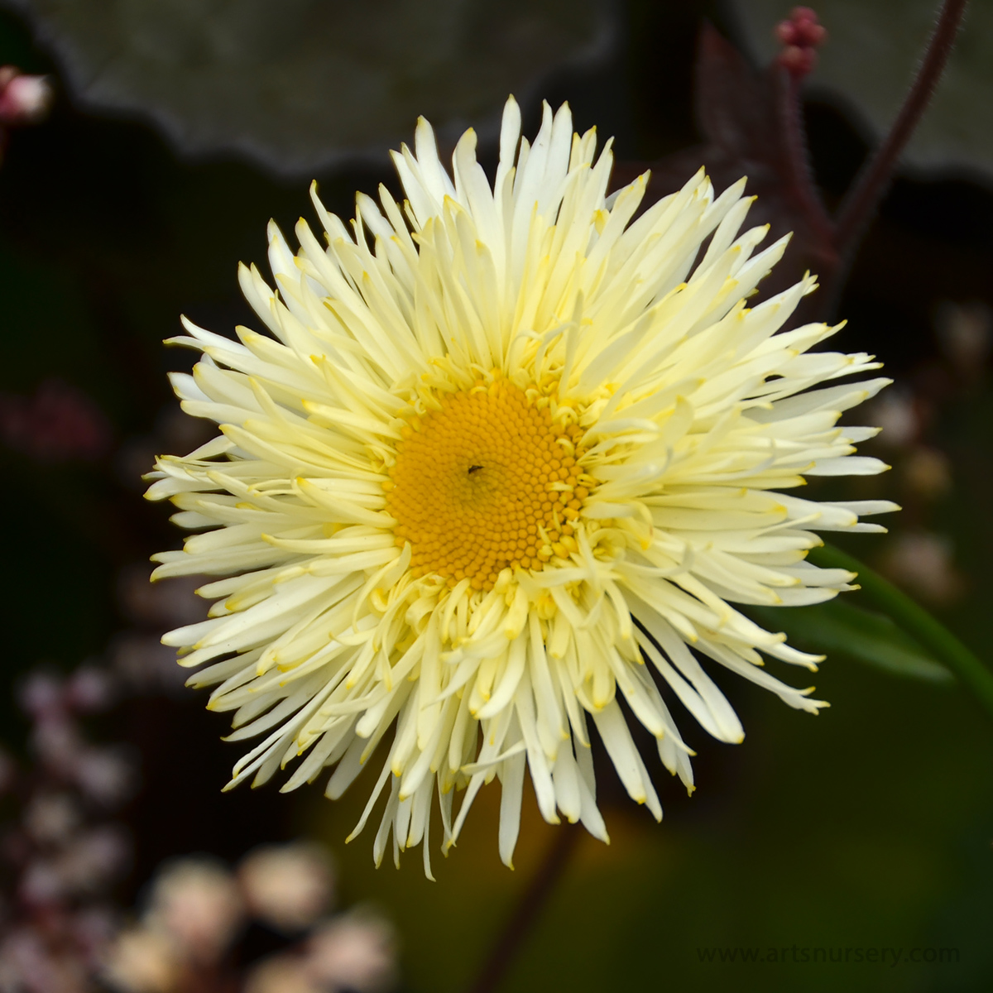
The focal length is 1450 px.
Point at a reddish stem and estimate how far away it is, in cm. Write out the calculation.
Position in the image: (799, 155)
Edges: (779, 69), (825, 242)
Apparent span = sqrt((825 - 779)^2 + (242 - 69)^2) = 179 px
Actual span ≈ 2.1 cm
Distance = focal length * actual span / apparent span = 1450 * 2.1 / 179 = 17.0 cm
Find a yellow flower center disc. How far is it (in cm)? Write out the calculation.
Position in the image: (486, 486)
Edges: (414, 573), (547, 404)
Apparent span = sqrt((547 - 414)^2 + (573 - 404)^2) = 215 px
Actual span ≈ 2.3 cm
Distance = focal length * actual span / apparent span = 1450 * 2.3 / 215 = 15.5 cm
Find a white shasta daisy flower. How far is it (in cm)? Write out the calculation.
Position in the image: (506, 486)
Edges: (232, 784), (745, 200)
Apparent span = sqrt((745 - 232)^2 + (784 - 200)^2) = 777 px
Actual span ≈ 8.1 cm
Distance = focal length * actual span / apparent span = 1450 * 8.1 / 777 = 15.1 cm
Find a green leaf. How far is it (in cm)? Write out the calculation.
Position in the image: (853, 637)
Edges: (750, 610), (954, 677)
Apparent span = sqrt((954 - 750)^2 + (677 - 610)^2) = 215 px
Actual span ≈ 2.4 cm
Distance = focal length * actual span / apparent span = 1450 * 2.4 / 215 = 16.2 cm
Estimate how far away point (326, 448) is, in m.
0.157
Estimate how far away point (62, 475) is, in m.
0.259
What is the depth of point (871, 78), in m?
0.203
